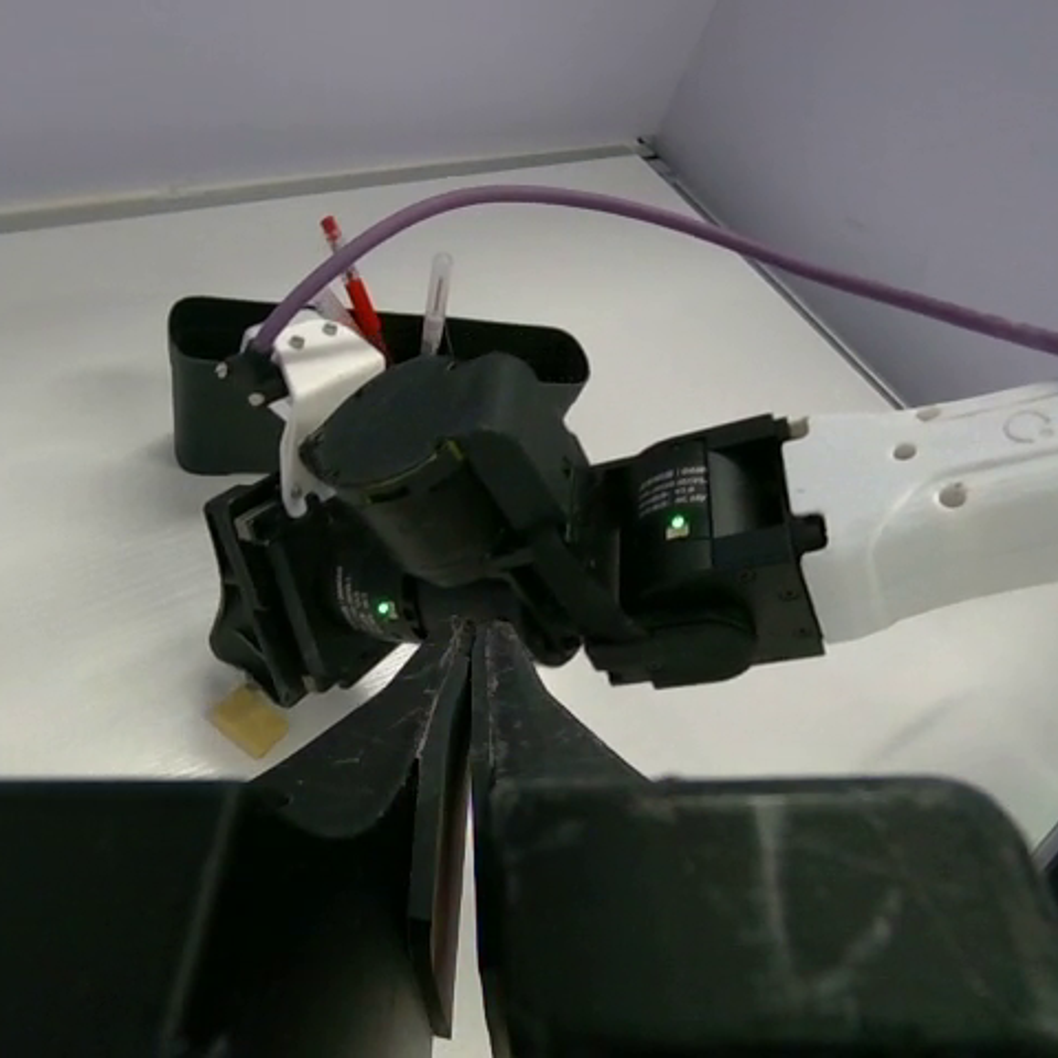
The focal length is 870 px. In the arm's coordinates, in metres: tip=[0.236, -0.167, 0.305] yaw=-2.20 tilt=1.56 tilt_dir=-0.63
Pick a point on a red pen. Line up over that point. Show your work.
Red pen: at (360, 296)
Where the gripper would land: (297, 985)
Offset right in the picture ≈ -0.025 m (as if seen from straight overhead; perspective puts the point's pixel right of the landing spot)
Offset up in the picture ≈ 0.323 m
Picture right, in the arm's axes = (cos(yaw), sin(yaw)) = (cos(-2.20), sin(-2.20)) = (-0.589, -0.808)
Picture up, in the arm's axes = (-sin(yaw), cos(yaw)) = (0.808, -0.589)
Move = offset right * picture right + offset up * picture up = -0.025 * (-0.589, -0.808) + 0.323 * (0.808, -0.589) = (0.276, -0.170) m
Target = tip + move = (0.236, -0.167) + (0.276, -0.170) = (0.512, -0.337) m
Length of the move = sqrt(0.276^2 + (-0.170)^2) = 0.324 m
Lined up to begin with (within 0.02 m)? 0.324 >= 0.02, so no
